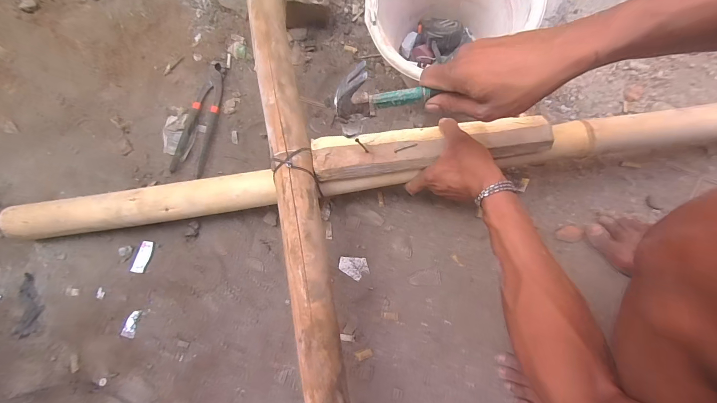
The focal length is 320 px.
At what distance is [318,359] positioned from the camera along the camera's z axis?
0.37 meters

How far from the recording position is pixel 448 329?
0.49 m

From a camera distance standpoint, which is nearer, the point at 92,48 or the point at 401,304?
the point at 401,304

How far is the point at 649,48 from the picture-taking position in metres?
0.27

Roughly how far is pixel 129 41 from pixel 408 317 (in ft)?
2.36

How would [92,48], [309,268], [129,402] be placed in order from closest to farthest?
[309,268], [129,402], [92,48]

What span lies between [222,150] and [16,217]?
30.5 centimetres

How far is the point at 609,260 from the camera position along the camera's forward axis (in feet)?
1.65

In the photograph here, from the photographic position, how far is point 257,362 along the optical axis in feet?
1.57

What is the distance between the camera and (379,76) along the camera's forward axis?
2.003ft

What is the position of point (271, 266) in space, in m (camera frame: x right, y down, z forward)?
(-0.140, 0.104, 0.515)

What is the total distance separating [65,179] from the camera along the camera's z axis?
55.6 cm

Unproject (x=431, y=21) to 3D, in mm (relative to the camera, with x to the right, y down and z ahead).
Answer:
(133, -327, 579)

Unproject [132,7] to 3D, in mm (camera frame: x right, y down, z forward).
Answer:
(-442, -381, 626)

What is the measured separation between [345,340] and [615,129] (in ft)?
1.66

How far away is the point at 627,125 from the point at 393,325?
1.478 ft

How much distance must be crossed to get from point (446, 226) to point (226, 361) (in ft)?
1.31

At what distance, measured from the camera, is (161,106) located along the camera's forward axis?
0.59m

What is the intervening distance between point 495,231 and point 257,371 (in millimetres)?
392

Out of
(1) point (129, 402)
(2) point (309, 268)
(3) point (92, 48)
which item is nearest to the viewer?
(2) point (309, 268)

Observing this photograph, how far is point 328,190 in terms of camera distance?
481 millimetres

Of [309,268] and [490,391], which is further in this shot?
[490,391]

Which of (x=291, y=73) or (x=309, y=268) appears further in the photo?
(x=291, y=73)
